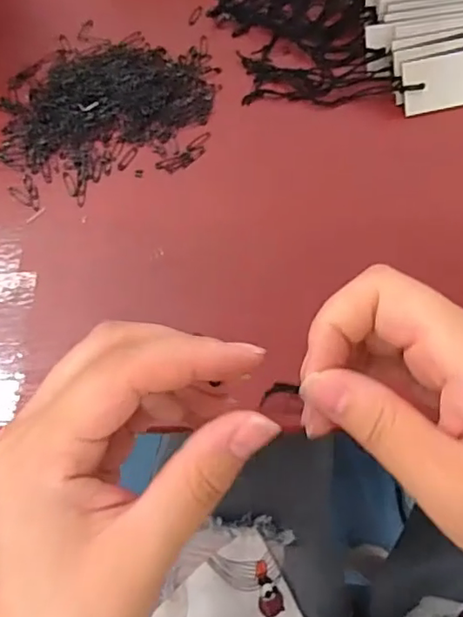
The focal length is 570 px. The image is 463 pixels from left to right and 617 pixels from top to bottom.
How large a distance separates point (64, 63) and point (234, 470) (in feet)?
1.059

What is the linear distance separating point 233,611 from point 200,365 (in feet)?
0.990

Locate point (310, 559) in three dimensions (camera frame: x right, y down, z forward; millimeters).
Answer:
(61, 194, 442)

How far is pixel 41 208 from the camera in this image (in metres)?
0.343

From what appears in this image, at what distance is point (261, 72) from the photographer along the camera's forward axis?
14.67 inches

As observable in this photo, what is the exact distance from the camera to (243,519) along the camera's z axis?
431 millimetres

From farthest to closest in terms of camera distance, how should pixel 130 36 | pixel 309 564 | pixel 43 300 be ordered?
pixel 309 564 > pixel 130 36 > pixel 43 300

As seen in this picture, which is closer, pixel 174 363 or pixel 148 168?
pixel 174 363

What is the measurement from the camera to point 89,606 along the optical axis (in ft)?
0.549

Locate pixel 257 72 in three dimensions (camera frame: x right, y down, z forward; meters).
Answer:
(0.017, -0.158, 0.373)

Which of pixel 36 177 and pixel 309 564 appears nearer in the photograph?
pixel 36 177

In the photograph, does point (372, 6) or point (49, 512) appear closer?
point (49, 512)

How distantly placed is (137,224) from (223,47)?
0.486 feet

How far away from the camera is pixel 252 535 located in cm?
42.7

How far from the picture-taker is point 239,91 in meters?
0.366

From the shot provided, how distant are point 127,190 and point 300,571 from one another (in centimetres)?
31.1

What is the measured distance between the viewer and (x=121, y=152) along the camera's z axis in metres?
0.354

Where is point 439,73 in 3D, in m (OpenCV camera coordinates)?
(0.131, -0.148, 0.347)

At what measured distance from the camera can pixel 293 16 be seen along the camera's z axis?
388 mm

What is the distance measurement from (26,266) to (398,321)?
230mm

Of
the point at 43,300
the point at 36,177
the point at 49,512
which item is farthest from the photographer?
the point at 36,177

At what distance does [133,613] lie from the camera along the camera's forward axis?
0.572 feet

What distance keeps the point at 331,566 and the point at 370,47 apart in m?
0.379
